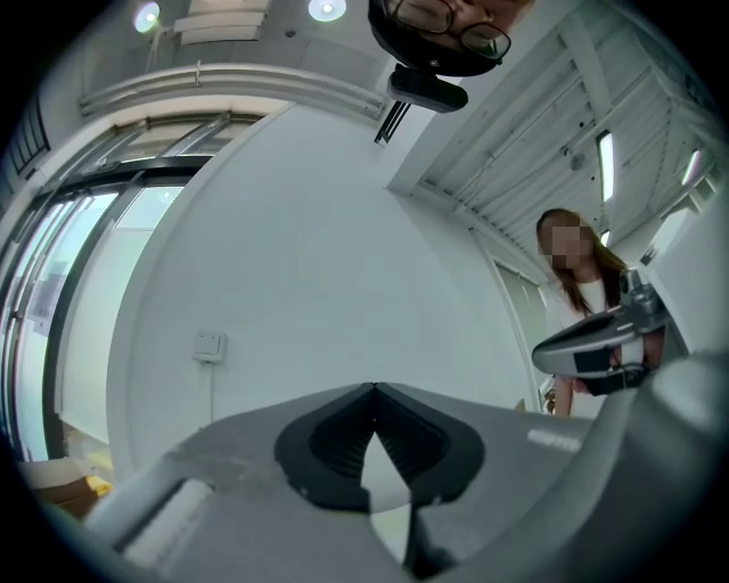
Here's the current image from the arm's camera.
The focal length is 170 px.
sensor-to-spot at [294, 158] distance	900 mm.
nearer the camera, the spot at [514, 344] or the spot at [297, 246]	The spot at [297, 246].
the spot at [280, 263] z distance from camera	571 mm.
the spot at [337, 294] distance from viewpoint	619 mm.
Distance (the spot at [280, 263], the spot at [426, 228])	1005 mm.
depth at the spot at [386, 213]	1011 mm.
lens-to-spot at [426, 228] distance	1158 mm.
